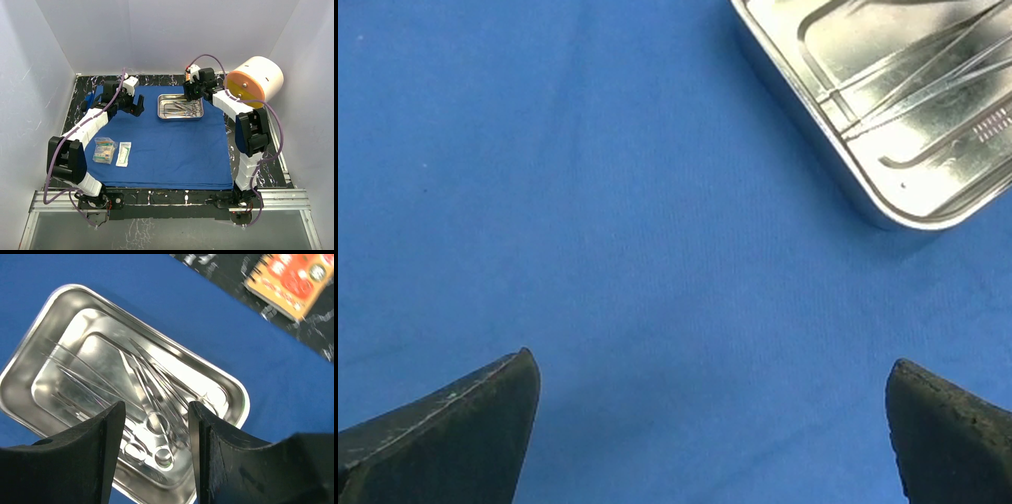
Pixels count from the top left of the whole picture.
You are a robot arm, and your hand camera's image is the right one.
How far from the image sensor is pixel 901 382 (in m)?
0.131

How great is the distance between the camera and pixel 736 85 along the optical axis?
301 mm

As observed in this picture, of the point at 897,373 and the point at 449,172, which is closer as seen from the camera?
the point at 897,373

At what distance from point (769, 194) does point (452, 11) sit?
182 millimetres

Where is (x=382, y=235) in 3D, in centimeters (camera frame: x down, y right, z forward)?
(-0.7, -13.8, 29.1)

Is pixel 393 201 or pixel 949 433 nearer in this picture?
pixel 949 433

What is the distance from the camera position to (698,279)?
0.285 metres

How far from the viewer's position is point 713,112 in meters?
0.298

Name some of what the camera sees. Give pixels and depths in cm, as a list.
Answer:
- tray (969,66): 30.1 cm

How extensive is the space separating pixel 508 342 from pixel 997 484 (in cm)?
23.4

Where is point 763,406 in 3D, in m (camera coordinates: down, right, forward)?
(0.073, 0.042, 0.274)

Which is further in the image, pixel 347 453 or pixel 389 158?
pixel 389 158

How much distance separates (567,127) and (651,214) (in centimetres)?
5.9

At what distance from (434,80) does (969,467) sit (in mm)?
293

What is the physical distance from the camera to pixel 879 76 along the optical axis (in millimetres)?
301

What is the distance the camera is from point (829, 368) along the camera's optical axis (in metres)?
0.276

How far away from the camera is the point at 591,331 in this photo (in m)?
0.281

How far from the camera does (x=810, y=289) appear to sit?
11.13 inches
